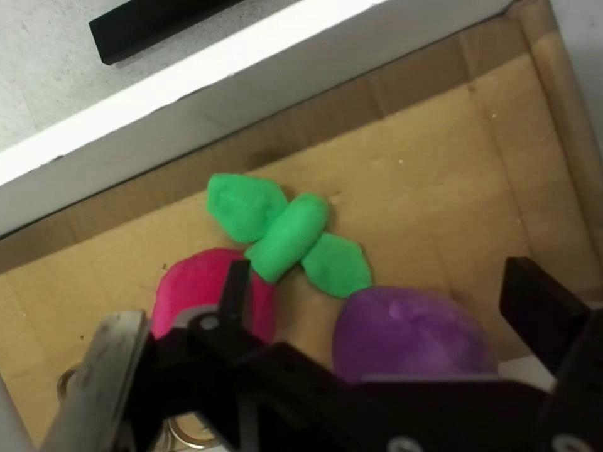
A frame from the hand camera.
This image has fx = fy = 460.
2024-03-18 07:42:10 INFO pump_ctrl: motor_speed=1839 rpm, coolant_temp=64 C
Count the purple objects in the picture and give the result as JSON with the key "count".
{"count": 1}

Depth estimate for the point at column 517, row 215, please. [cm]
20.5

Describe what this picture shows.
A view from above past a dark gripper shows a shallow cardboard box holding soft-looking green, pink and purple objects, with some metal rings near the bottom edge.

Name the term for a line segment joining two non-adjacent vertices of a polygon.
It is called a diagonal.

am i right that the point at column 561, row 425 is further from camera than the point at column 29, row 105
No

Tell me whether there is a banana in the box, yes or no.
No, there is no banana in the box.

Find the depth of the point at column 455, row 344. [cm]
16.3

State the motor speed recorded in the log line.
1839 rpm

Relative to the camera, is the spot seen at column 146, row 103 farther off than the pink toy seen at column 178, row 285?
No

